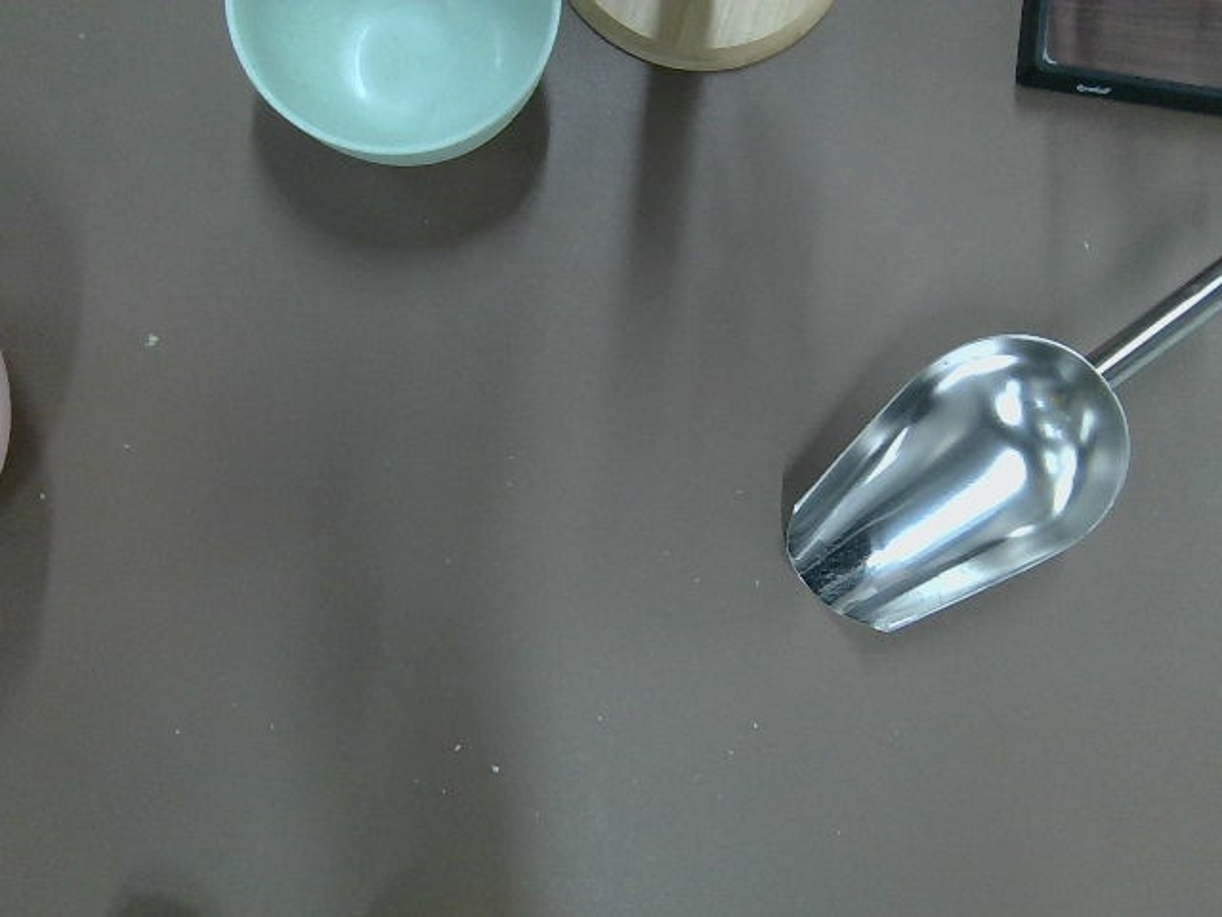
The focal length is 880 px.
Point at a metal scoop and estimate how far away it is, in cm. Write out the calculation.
Location: (995, 459)
Opposite edges: (973, 342), (1070, 546)
Apparent span = √((1070 - 973)² + (546 - 342)²) = 226 px
Real span ≈ 9.6 cm
Distance from the camera = focal length × real span / apparent span = 880 × 9.6 / 226 = 37.4 cm
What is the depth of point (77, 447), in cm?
39.2
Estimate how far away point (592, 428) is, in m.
0.40
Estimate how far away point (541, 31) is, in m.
0.36
